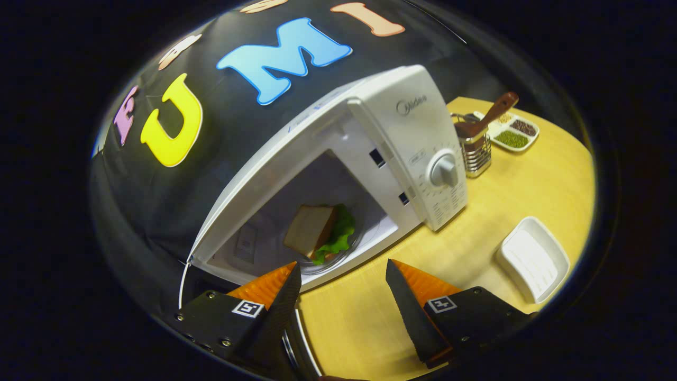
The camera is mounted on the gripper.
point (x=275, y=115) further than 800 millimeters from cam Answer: no
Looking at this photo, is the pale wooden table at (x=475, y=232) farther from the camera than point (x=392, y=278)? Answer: yes
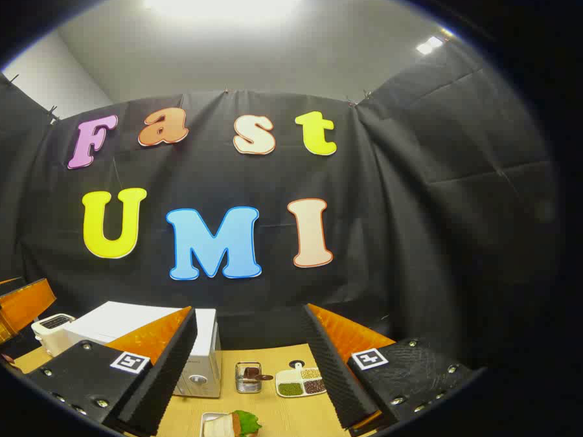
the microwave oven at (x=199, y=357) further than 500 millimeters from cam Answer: no
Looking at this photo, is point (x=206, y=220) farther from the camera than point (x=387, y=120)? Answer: no
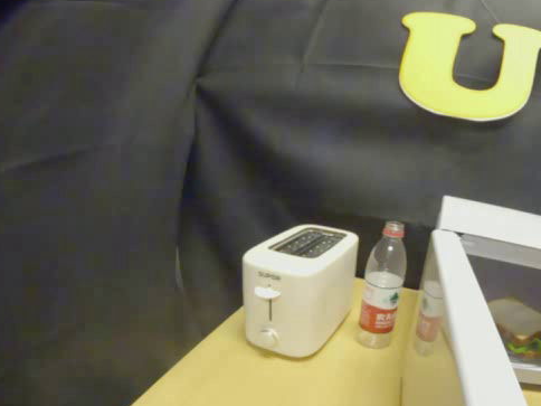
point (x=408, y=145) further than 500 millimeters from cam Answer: yes
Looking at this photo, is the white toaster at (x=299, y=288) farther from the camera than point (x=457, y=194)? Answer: no
